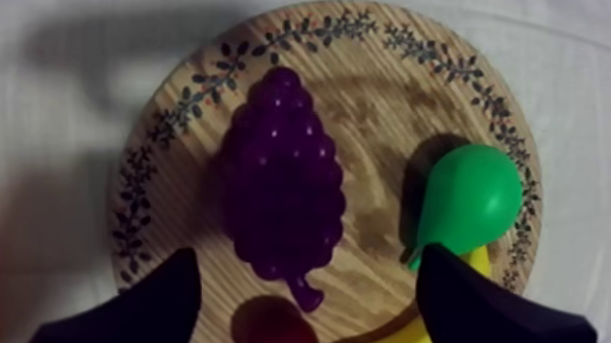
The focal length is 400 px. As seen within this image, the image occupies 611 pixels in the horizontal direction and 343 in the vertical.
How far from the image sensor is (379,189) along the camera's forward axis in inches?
10.60

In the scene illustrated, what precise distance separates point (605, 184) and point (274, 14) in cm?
36.4

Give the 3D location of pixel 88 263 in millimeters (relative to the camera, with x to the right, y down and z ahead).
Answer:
(-146, 62, 234)

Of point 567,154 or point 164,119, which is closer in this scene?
point 164,119

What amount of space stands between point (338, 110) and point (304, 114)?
47 millimetres

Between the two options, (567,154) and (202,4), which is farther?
(567,154)

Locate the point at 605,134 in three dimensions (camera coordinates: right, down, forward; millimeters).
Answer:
(308, -40, 320)

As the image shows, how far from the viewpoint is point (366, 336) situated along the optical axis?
281 millimetres

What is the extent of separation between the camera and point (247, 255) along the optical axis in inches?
8.35

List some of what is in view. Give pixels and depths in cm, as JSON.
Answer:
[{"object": "board", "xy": [387, 83], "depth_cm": 25.8}, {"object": "grapes", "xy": [284, 177], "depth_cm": 20.6}, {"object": "pear", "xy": [473, 197], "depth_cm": 22.4}, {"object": "red fruit", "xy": [273, 335], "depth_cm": 22.8}]

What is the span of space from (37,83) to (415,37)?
0.256 m

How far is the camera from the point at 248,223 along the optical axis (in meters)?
0.206

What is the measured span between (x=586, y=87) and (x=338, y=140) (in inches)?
10.39

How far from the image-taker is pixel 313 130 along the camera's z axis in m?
0.213

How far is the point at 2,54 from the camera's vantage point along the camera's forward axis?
0.665 ft

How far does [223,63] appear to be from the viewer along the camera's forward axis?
0.230 meters

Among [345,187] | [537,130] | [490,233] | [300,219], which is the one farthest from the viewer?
[537,130]

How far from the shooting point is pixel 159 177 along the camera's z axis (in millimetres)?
231
